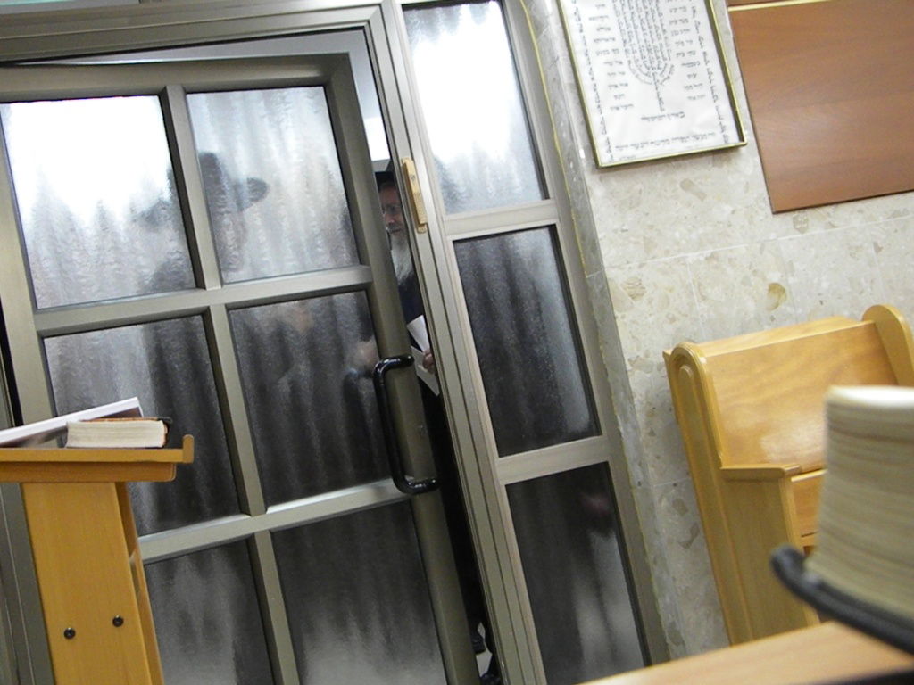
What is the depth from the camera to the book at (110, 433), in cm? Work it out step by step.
Edge pixels: (66, 433), (167, 433)
True span across the view ≈ 15.1 cm
Span in pixels = 167 - 66 = 101 px
Focal length ≈ 1080 px
Depth = focal length * true span / span in pixels = 1080 * 15.1 / 101 = 161.5 cm
